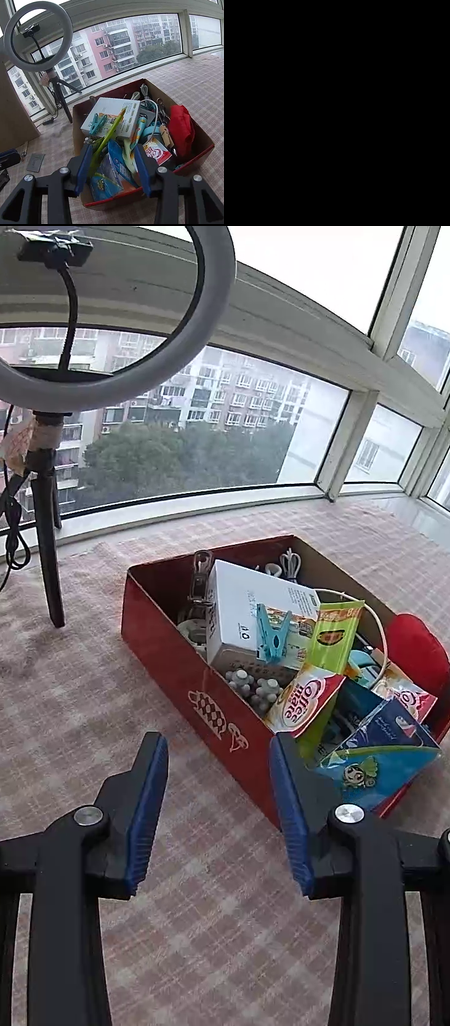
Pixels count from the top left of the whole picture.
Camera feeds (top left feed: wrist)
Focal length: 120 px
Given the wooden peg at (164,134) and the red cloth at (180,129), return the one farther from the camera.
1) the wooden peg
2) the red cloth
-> 1
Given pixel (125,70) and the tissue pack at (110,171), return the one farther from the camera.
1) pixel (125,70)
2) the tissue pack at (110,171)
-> 1
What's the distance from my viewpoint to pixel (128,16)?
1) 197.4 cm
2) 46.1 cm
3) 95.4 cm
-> 2
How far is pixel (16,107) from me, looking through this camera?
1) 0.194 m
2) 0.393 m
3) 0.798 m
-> 2
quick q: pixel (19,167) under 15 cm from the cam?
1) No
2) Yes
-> 1
